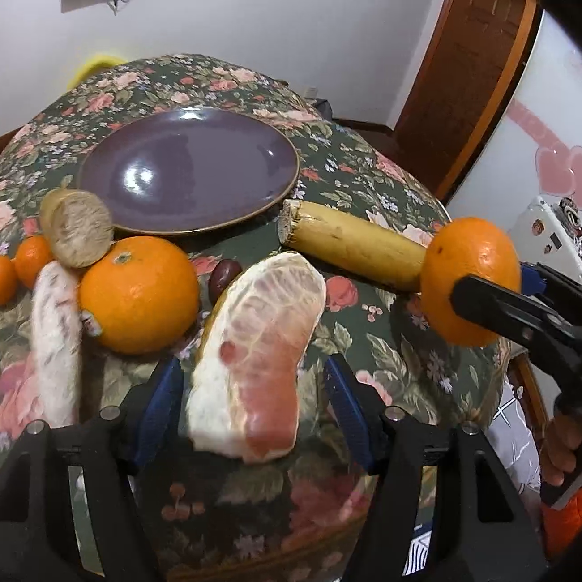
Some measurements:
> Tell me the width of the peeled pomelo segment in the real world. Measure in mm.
42mm.
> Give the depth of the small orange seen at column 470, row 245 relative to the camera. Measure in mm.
93mm.
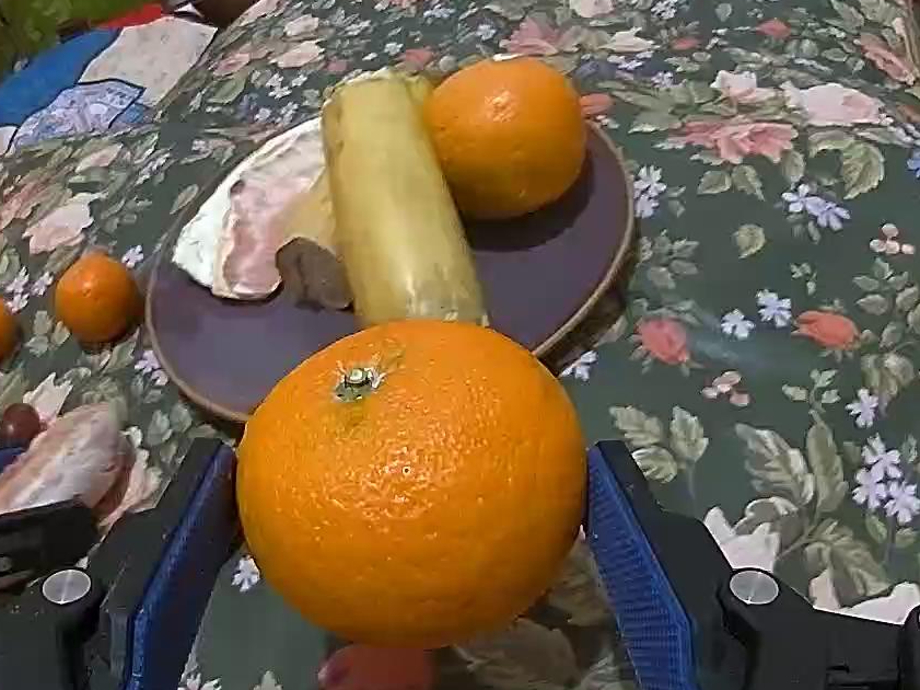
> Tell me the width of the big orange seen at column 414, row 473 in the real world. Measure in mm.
56mm.
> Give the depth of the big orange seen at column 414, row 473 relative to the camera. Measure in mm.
95mm.
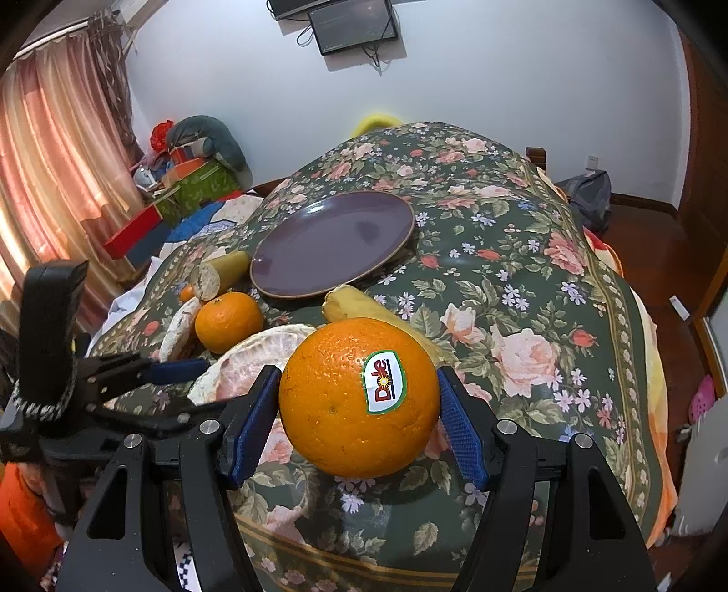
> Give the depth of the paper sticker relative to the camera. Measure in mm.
95mm.
